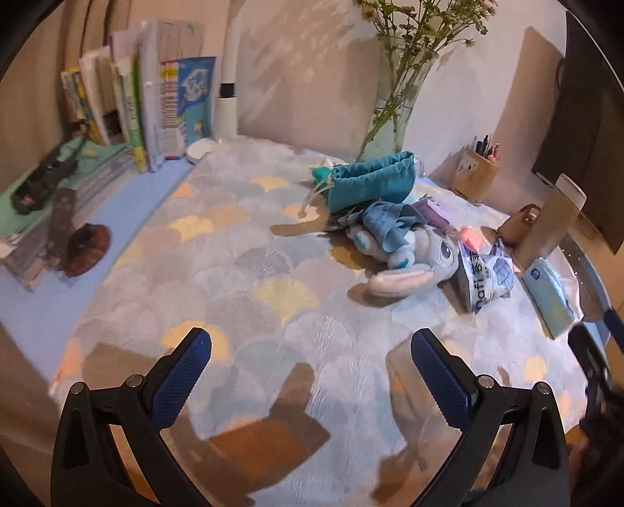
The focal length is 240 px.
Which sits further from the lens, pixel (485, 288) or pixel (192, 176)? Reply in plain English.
The more distant is pixel (192, 176).
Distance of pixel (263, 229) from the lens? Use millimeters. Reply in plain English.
Roughly 267 mm from the viewpoint.
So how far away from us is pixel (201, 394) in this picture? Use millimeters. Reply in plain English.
Pixel (201, 394) sits about 138 mm away.
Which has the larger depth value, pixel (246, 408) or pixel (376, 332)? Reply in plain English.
The more distant is pixel (376, 332).
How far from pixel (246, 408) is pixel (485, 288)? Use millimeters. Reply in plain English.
259 mm
